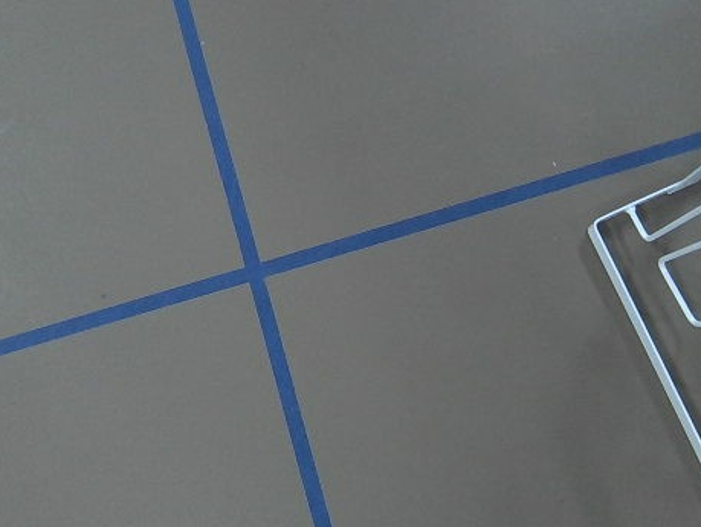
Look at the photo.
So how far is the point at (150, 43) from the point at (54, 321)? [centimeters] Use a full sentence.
The distance of the point at (150, 43) from the point at (54, 321) is about 19.6 centimetres.

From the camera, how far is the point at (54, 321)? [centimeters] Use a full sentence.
From the lens, the point at (54, 321) is about 45.9 centimetres away.

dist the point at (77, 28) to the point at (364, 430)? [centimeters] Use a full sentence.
The distance from the point at (77, 28) to the point at (364, 430) is 33.3 centimetres.

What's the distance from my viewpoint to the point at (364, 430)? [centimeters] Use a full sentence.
The estimated depth of the point at (364, 430) from the camera is 42.9 centimetres.

